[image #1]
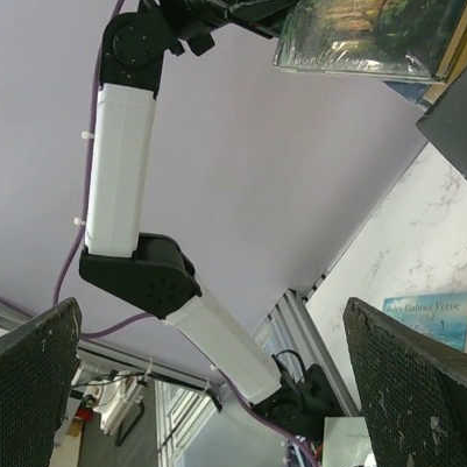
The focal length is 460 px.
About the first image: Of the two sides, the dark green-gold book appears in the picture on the right.
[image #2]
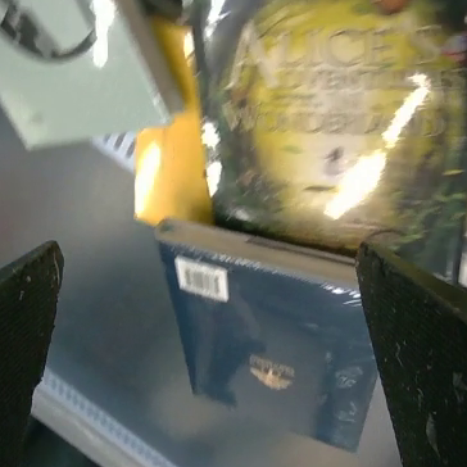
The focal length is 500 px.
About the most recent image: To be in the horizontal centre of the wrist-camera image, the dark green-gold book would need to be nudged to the left.
